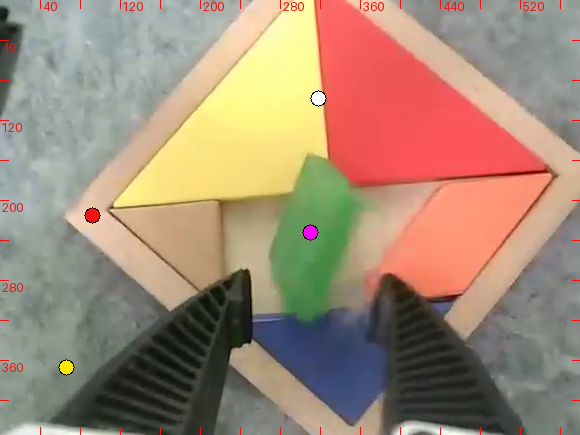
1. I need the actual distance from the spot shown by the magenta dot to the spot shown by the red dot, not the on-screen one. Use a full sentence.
The real-world distance between the spot shown by the magenta dot and the spot shown by the red dot is approximately 7.2 cm.
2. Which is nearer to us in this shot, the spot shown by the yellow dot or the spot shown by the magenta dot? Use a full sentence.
Between the spot shown by the yellow dot and the spot shown by the magenta dot, the lens is nearest to the spot shown by the magenta dot.
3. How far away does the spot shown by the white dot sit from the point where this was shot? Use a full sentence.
Along the camera's viewing axis, the spot shown by the white dot is 15.0 cm out.
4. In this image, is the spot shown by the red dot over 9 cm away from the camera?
yes
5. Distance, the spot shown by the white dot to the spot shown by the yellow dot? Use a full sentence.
A string stretched from the spot shown by the white dot to the spot shown by the yellow dot would measure 11.9 cm.
